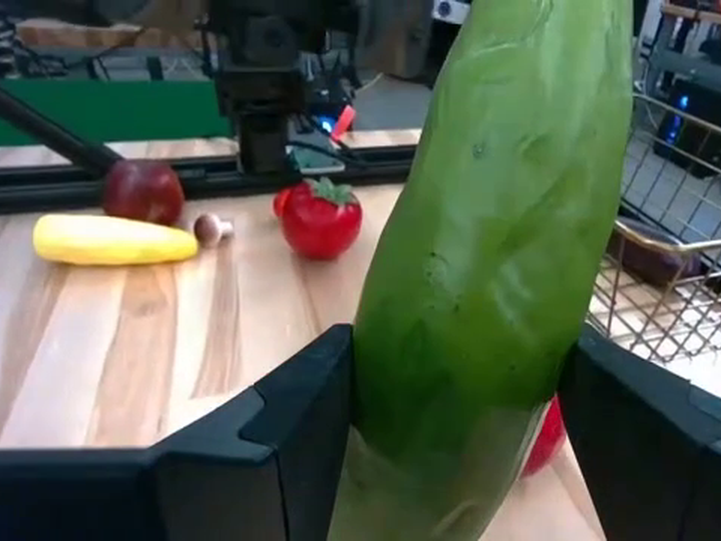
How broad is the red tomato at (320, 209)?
68mm
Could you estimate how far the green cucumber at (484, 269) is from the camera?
86mm
